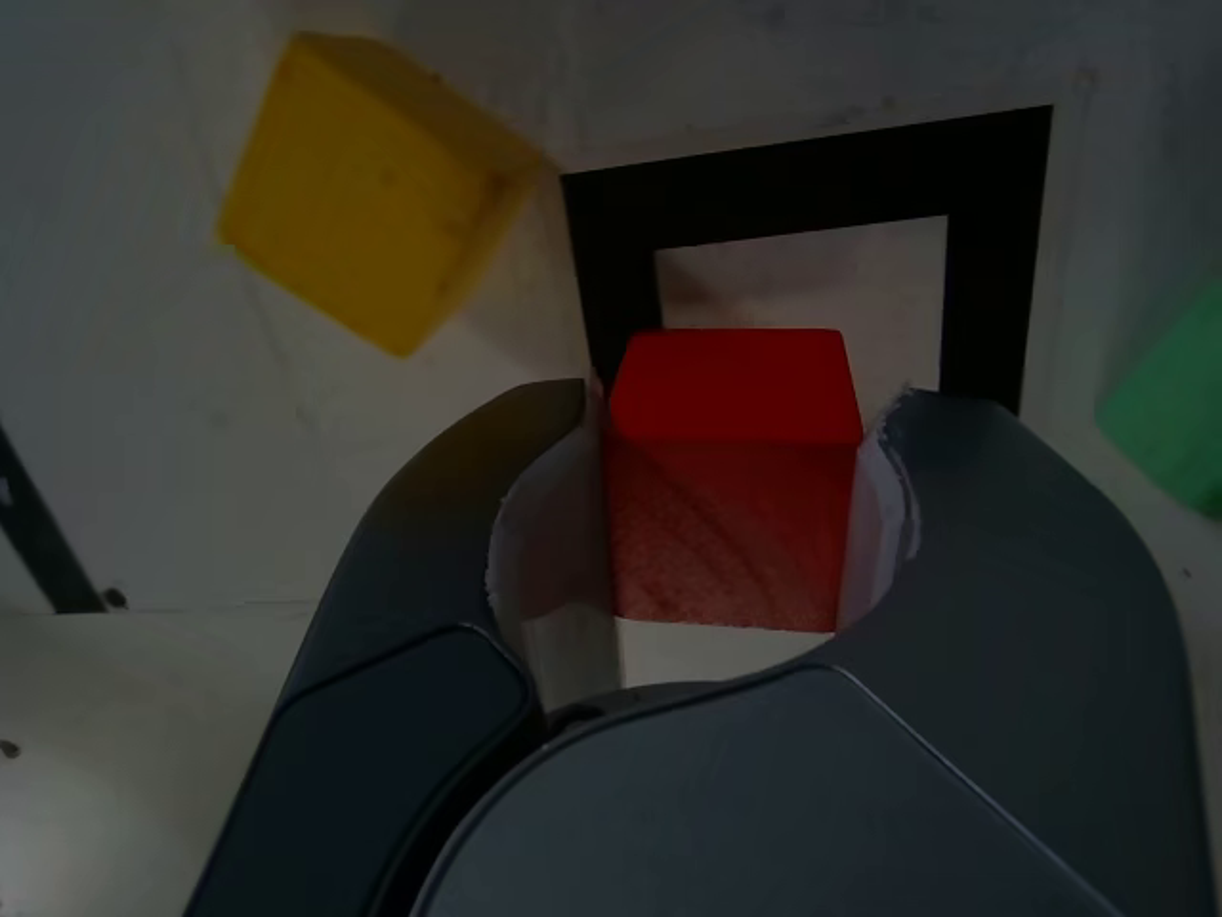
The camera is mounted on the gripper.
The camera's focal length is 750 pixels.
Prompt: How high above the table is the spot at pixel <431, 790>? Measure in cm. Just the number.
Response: 12.7

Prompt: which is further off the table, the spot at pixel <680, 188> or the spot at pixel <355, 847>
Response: spot at pixel <355, 847>

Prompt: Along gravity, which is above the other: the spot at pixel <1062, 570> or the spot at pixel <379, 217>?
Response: spot at pixel <1062, 570>

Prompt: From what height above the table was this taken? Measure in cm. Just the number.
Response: 16.6

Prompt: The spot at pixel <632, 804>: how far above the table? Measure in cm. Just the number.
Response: 12.9

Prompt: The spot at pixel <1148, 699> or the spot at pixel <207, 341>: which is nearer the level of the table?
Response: spot at pixel <207, 341>

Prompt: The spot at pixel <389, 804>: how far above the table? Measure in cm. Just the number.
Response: 12.9

